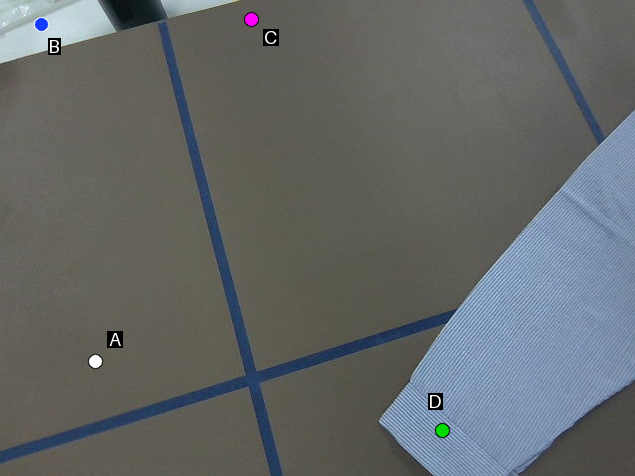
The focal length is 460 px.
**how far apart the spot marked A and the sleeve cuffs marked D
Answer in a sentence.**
Between the spot marked A and the sleeve cuffs marked D, the distance is 12.4 inches.

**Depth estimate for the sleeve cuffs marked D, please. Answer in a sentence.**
From the viewpoint of this photo, the sleeve cuffs marked D is 15.8 inches away.

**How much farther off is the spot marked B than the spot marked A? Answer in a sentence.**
From the viewpoint, the spot marked B is farther than the spot marked A by approximately 7.6 inches.

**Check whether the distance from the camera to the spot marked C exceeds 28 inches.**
No.

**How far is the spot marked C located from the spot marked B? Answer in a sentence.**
The segment joining the spot marked C and the spot marked B has a length of 12.4 inches.

